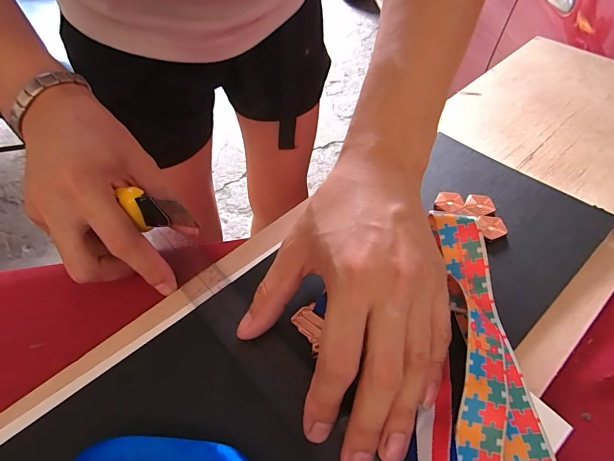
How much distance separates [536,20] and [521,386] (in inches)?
33.58

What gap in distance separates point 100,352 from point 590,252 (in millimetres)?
322

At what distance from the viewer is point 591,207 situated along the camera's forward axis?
0.861ft

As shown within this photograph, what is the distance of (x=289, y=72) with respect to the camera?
19.42 inches

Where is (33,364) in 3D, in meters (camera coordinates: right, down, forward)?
(-0.167, 0.083, 0.227)

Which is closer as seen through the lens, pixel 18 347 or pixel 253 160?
pixel 18 347

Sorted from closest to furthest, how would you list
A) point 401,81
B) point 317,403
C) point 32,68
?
1. point 317,403
2. point 401,81
3. point 32,68

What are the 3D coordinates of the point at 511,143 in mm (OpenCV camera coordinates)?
(180, -76, 322)

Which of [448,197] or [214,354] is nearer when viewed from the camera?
[214,354]

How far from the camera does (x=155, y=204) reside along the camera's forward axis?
22.4cm

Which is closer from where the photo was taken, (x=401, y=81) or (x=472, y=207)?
(x=401, y=81)

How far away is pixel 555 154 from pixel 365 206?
0.704ft

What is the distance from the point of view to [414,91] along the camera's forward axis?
234 millimetres

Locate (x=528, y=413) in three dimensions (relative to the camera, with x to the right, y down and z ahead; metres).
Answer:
(0.117, 0.096, 0.187)

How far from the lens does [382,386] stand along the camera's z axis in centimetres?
16.4

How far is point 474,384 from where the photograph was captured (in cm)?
18.0

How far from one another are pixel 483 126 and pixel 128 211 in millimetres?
306

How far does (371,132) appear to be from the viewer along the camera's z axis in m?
0.230

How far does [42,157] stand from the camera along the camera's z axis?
9.09 inches

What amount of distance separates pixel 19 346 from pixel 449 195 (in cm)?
31.1

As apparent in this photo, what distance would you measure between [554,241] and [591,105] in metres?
0.189

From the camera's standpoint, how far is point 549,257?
24.4cm

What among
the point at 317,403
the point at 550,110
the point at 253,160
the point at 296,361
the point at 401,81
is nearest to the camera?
the point at 317,403
